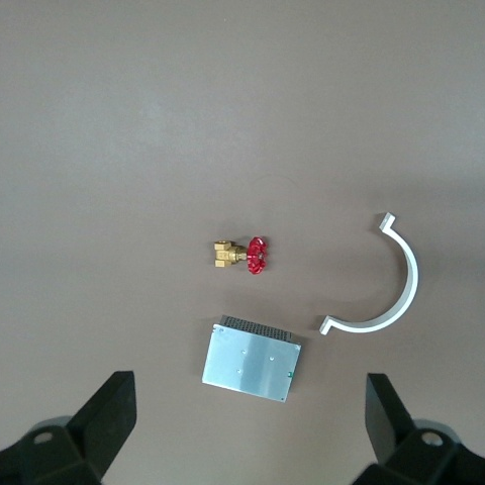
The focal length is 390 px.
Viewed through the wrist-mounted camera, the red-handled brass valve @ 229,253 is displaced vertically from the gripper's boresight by 2 cm up.
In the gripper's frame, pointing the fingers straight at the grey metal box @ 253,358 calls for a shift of 2 cm left and 14 cm down.
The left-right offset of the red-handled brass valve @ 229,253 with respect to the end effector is 5 cm left.
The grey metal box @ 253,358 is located 42 cm from the end effector's fingertips.
